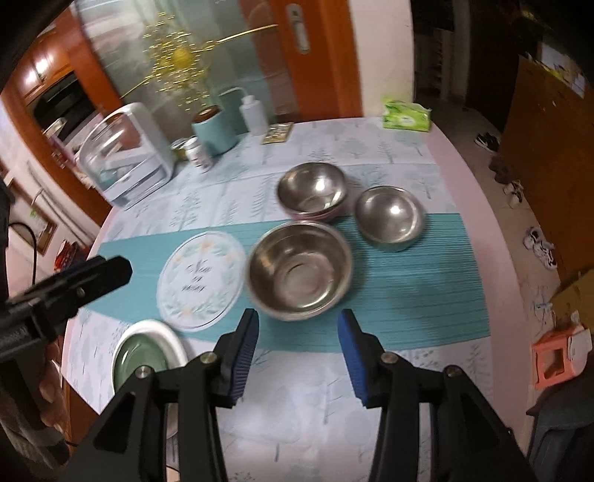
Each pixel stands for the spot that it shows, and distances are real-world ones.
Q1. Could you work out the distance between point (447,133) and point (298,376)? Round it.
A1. Approx. 236 cm

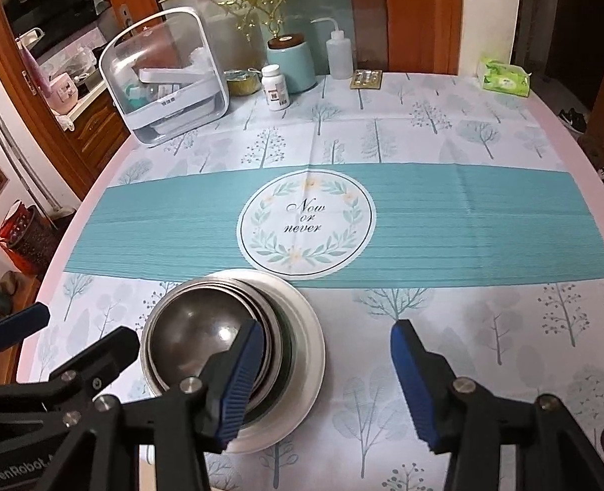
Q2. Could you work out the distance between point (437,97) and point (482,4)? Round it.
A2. Approx. 31 cm

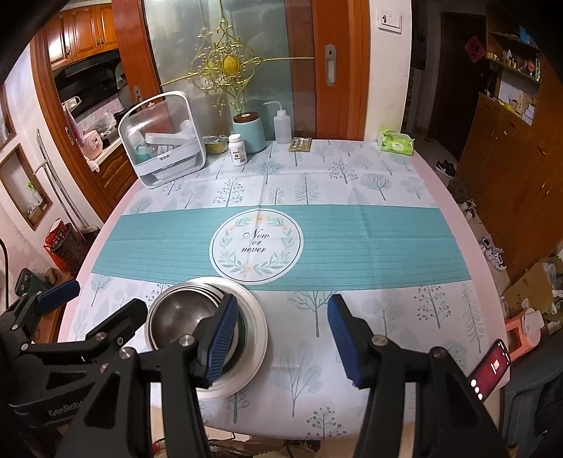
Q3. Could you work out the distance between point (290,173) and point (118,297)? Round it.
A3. Approx. 58 cm

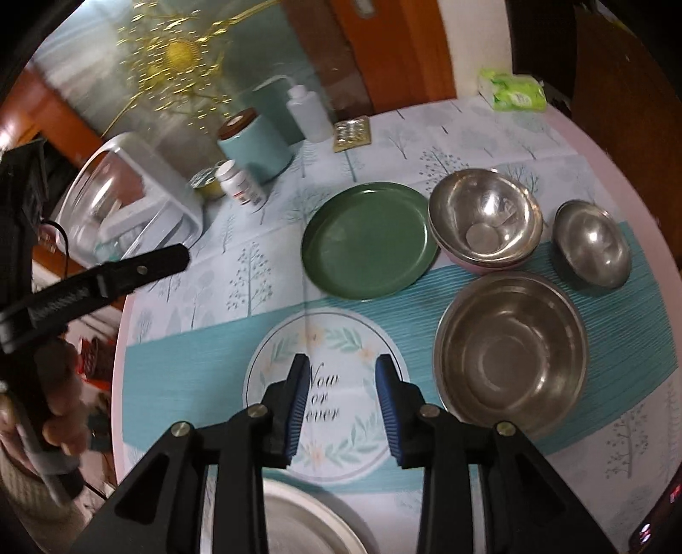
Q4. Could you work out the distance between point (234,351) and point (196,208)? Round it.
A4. Approx. 32 cm

